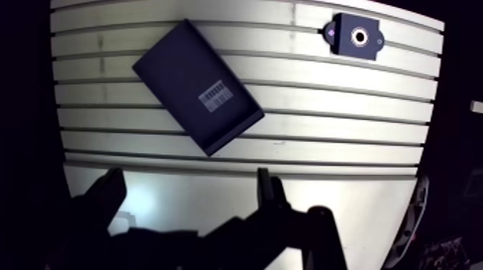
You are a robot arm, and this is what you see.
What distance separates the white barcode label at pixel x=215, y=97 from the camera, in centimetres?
47.4 cm

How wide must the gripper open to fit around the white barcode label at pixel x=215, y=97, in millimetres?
48 mm

